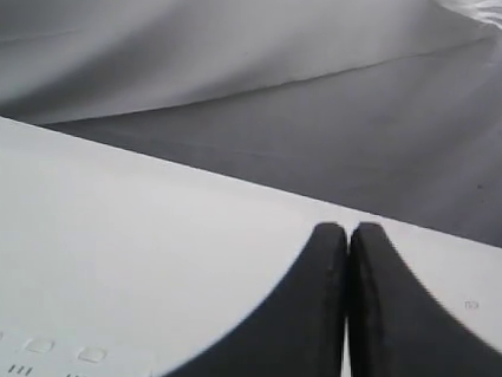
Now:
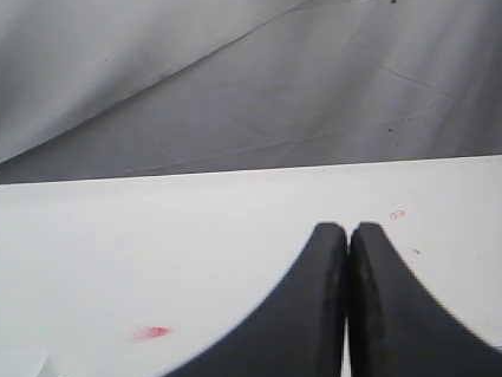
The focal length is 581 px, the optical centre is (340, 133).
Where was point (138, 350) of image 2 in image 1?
hidden
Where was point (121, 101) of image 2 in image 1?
[247, 90]
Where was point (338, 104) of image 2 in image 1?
[438, 150]
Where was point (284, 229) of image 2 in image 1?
hidden
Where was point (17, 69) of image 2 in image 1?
[170, 39]
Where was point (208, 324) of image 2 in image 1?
hidden
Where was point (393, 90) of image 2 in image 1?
[495, 153]
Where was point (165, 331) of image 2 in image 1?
hidden
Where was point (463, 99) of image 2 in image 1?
out of view
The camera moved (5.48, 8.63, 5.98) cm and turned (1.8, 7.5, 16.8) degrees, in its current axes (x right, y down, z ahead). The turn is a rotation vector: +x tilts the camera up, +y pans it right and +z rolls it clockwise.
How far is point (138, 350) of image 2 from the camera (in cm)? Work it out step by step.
Match in image 1: hidden, so can't triangulate
Depth by eye ≈ 43.0 cm
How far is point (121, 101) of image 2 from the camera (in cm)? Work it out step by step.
Match in image 1: (247, 90)
Lens distortion: small
With the camera's turn undone = (247, 90) rotated by (-1.8, -7.5, -16.8) degrees = (162, 148)
Parallax in y = 148 − 101 = 47 px
Pixels from centre = 148 − 133 = 15 px
Depth = (focal length × move down − pixels from centre × move ahead) / parallax = (581 × 8.63 − 15 × 5.98) / 47 = (5014.03 − 89.7) / 47 = 4924.33 / 47 = 104.8 cm
